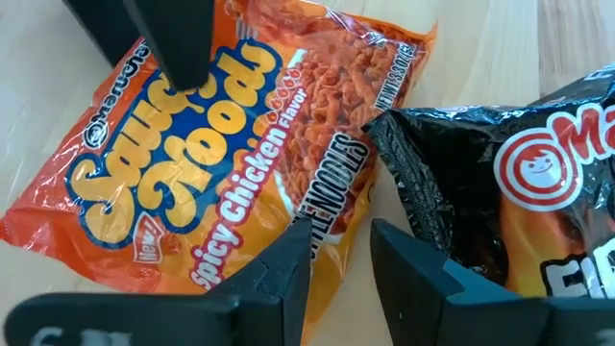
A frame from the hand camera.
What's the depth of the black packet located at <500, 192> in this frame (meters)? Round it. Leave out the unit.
0.09

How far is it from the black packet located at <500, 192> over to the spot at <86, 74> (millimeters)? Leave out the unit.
201

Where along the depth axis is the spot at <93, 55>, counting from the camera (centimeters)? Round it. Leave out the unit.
17

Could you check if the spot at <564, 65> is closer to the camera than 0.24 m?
yep

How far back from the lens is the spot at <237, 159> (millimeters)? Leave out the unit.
115

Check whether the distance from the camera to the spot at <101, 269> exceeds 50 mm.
yep

